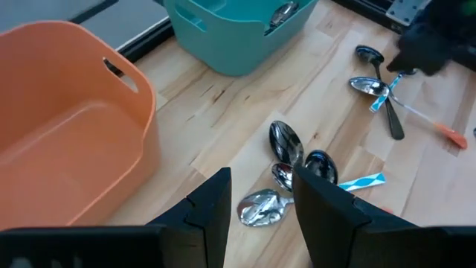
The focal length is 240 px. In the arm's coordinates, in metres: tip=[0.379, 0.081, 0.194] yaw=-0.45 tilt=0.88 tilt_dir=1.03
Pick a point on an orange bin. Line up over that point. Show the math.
Orange bin: at (79, 150)
Spot straight below the gripper: (231, 238)
Offset right in the picture: about -0.197 m
Offset up in the picture: about 0.102 m
Picture right, in the arm's axes = (cos(yaw), sin(yaw)) = (cos(-0.45), sin(-0.45)) = (0.900, -0.435)
Picture up, in the arm's axes = (-sin(yaw), cos(yaw)) = (0.435, 0.900)
Move = offset right * picture right + offset up * picture up = -0.197 * (0.900, -0.435) + 0.102 * (0.435, 0.900) = (-0.133, 0.177) m
New position = tip + move = (0.379, 0.081) + (-0.133, 0.177) = (0.246, 0.258) m
Length of the move = sqrt((-0.133)^2 + 0.177^2) = 0.221 m
Lined up to begin with (within 0.02 m)? 0.221 >= 0.02, so no
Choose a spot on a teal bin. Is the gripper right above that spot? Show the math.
Teal bin: at (220, 26)
Spot straight below the gripper: (231, 238)
Offset right in the picture: about -0.024 m
Offset up in the picture: about 0.227 m
Picture right, in the arm's axes = (cos(yaw), sin(yaw)) = (cos(-0.45), sin(-0.45)) = (0.900, -0.435)
Picture up, in the arm's axes = (-sin(yaw), cos(yaw)) = (0.435, 0.900)
Move = offset right * picture right + offset up * picture up = -0.024 * (0.900, -0.435) + 0.227 * (0.435, 0.900) = (0.077, 0.215) m
New position = tip + move = (0.379, 0.081) + (0.077, 0.215) = (0.456, 0.296) m
Length of the move = sqrt(0.077^2 + 0.215^2) = 0.228 m
Lined up (within 0.02 m)? 0.228 >= 0.02, so no
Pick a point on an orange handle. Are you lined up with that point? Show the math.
Orange handle: at (458, 138)
Spot straight below the gripper: (231, 238)
Offset right in the picture: about 0.348 m
Offset up in the picture: about 0.142 m
Picture right, in the arm's axes = (cos(yaw), sin(yaw)) = (cos(-0.45), sin(-0.45)) = (0.900, -0.435)
Picture up, in the arm's axes = (-sin(yaw), cos(yaw)) = (0.435, 0.900)
Move = offset right * picture right + offset up * picture up = 0.348 * (0.900, -0.435) + 0.142 * (0.435, 0.900) = (0.375, -0.024) m
New position = tip + move = (0.379, 0.081) + (0.375, -0.024) = (0.754, 0.057) m
Length of the move = sqrt(0.375^2 + (-0.024)^2) = 0.376 m
Lined up (within 0.02 m)? 0.376 >= 0.02, so no
